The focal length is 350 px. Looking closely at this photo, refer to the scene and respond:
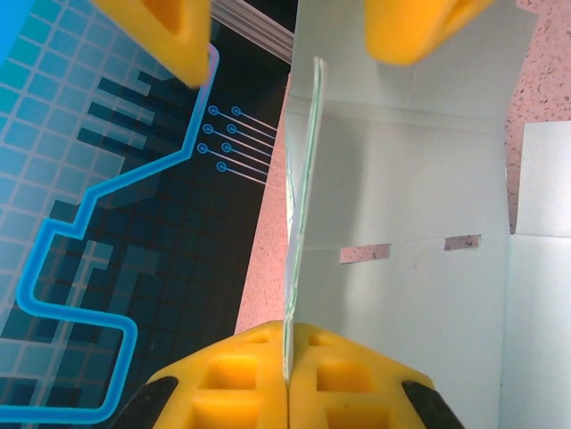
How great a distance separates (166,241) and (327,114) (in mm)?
449

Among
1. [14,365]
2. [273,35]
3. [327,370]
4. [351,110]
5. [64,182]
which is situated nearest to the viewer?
[327,370]

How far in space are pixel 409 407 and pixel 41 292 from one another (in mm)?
501

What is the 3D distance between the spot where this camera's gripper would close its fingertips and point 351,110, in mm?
84

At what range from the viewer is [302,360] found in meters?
0.069

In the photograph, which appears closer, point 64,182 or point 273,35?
point 64,182

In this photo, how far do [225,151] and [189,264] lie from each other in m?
0.200

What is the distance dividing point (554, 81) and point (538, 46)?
0.038 metres

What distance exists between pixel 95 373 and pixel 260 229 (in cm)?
30.5

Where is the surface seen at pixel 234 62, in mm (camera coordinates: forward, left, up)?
(633, 94, 278)

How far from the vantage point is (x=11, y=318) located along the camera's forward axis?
411 millimetres

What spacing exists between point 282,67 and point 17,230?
52.1 cm

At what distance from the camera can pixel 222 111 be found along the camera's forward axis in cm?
60.3

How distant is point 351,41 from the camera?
0.113 meters

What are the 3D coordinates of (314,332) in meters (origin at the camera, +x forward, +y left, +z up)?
(0.083, -0.007, -0.028)

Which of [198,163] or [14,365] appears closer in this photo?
[14,365]

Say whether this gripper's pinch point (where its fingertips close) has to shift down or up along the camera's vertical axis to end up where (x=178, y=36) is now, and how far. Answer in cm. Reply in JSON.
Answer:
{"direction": "up", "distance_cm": 5.9}

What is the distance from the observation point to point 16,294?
0.417m

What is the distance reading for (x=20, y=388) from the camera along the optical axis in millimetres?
405

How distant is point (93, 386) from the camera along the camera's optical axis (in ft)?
1.444

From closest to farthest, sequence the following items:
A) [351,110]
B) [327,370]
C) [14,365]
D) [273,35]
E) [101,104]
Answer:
[327,370]
[351,110]
[14,365]
[101,104]
[273,35]

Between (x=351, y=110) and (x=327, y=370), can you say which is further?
(x=351, y=110)

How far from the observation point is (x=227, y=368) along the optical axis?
71 mm

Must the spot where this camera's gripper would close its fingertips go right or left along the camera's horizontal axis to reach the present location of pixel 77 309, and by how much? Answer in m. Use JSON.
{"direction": "left", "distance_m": 0.271}

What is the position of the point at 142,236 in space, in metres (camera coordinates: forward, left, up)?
(0.502, 0.208, -0.032)

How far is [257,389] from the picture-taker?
0.198 ft

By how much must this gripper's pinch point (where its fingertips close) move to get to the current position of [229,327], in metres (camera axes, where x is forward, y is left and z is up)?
(0.450, 0.089, -0.143)
